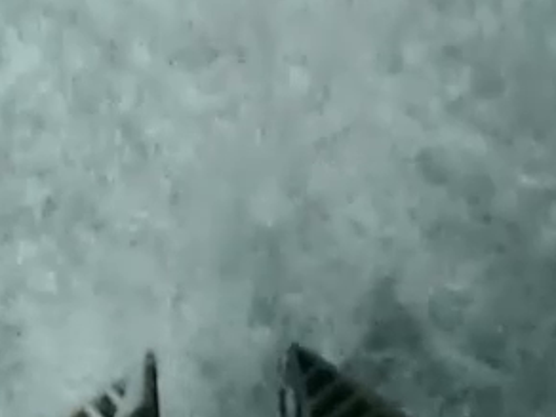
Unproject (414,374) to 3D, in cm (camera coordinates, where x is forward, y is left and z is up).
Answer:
(15.0, -2.4, -2.9)

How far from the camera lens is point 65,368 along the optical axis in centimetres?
15.8

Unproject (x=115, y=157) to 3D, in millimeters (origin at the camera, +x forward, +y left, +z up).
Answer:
(168, 32, 10)

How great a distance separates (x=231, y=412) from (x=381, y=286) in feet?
0.115

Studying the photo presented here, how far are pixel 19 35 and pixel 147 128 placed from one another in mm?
34

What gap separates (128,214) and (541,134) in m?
0.078

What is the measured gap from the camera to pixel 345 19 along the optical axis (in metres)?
0.168

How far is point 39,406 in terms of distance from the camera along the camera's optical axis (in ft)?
0.512

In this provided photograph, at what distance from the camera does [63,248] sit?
0.164 metres

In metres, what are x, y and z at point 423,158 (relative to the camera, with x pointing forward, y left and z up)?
(0.160, -0.027, 0.009)

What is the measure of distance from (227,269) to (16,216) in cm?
4.4

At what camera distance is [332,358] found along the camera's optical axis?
5.99 inches

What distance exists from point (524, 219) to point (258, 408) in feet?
0.190

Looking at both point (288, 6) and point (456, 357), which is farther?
point (288, 6)

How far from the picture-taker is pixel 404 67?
0.165m

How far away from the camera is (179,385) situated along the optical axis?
15.4 centimetres

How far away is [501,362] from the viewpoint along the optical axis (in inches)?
5.86

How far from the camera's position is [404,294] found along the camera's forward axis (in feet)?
0.504
